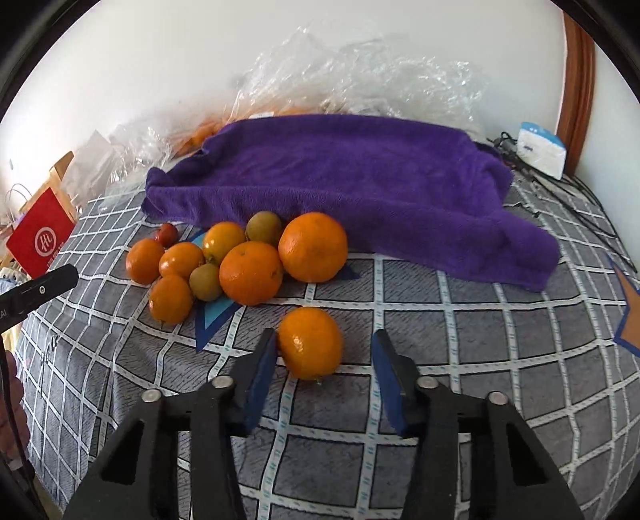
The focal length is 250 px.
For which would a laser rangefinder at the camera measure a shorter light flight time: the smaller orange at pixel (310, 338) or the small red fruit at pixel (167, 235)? the smaller orange
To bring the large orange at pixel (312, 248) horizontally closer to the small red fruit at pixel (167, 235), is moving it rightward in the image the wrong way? yes
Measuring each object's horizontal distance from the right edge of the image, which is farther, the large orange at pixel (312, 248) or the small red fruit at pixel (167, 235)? the small red fruit
